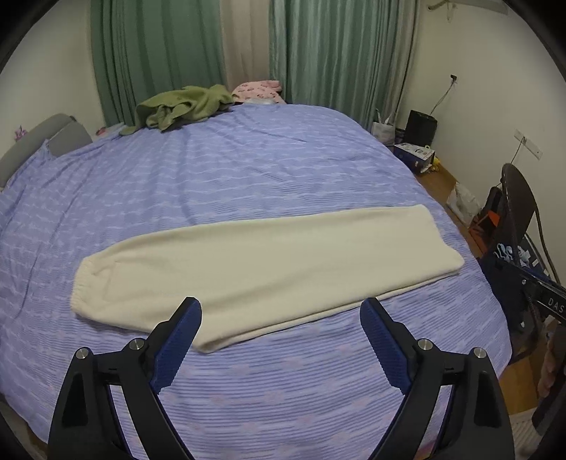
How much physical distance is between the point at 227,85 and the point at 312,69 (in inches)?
32.83

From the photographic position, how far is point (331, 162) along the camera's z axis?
74.5cm

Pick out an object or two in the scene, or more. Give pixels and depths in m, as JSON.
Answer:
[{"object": "green garment", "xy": [184, 106], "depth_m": 0.971}, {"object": "bed", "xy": [248, 390], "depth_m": 0.268}, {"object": "pink pillow", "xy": [258, 90], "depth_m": 1.546}]

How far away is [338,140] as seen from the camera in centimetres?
90.8

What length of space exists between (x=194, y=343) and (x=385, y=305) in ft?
1.163

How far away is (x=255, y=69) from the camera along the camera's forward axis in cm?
165.4

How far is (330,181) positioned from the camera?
0.651 meters

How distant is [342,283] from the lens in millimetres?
411

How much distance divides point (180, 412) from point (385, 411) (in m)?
0.336

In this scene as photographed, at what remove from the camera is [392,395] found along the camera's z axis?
253mm

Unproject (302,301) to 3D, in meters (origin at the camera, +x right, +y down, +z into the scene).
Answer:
(0.035, 0.129, 0.380)

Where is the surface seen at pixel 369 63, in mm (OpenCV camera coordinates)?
(903, -1749, 1650)

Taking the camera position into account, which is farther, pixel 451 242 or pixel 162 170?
pixel 162 170

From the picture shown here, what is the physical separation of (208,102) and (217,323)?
1216 mm

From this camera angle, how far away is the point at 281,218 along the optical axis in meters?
0.513

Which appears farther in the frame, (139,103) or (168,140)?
(139,103)

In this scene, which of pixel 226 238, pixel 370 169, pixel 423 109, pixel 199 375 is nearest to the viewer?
pixel 199 375

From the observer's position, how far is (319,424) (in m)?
0.231
